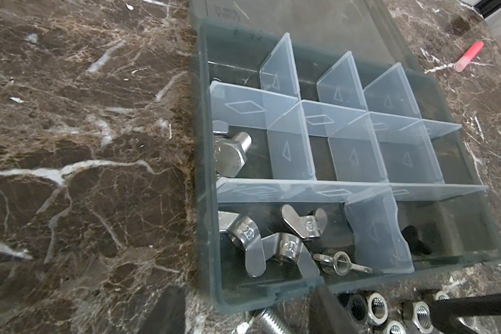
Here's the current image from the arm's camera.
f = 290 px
The silver bolt seen at (229, 151) sits 0.122 m from the gripper's fingertips.
